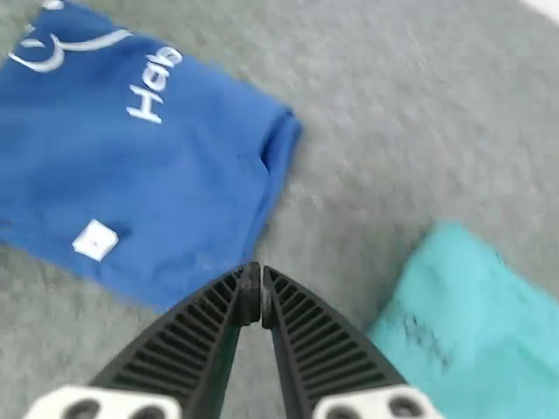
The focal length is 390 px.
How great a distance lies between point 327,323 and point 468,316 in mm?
210

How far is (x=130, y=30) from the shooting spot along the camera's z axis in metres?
0.262

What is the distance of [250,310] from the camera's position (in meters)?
0.124

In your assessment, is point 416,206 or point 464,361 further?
point 416,206

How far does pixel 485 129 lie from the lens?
335 millimetres

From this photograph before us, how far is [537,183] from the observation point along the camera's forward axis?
1.120 feet

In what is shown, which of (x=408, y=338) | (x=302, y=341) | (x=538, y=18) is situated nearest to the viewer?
(x=302, y=341)

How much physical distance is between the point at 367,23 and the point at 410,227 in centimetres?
16.8

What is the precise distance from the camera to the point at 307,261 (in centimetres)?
26.9

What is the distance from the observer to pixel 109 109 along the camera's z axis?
0.232m

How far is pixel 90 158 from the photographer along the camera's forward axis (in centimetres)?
22.3

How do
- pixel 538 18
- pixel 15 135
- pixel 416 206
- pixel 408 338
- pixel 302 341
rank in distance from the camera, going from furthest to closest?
pixel 538 18 → pixel 416 206 → pixel 408 338 → pixel 15 135 → pixel 302 341

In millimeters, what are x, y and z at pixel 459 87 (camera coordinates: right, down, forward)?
(146, -104, 335)

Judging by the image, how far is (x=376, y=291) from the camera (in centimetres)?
28.0

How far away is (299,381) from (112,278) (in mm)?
172

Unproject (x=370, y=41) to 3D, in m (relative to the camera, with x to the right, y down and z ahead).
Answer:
(0.066, -0.135, 0.317)

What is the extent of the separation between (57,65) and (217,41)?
0.342ft

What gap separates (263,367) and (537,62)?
1.194 ft

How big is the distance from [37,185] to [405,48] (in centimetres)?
28.5

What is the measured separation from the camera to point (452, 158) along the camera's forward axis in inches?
12.59

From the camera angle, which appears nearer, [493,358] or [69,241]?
[69,241]

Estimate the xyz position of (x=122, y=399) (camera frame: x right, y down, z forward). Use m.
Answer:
(-0.030, 0.034, 0.071)

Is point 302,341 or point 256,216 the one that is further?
point 256,216
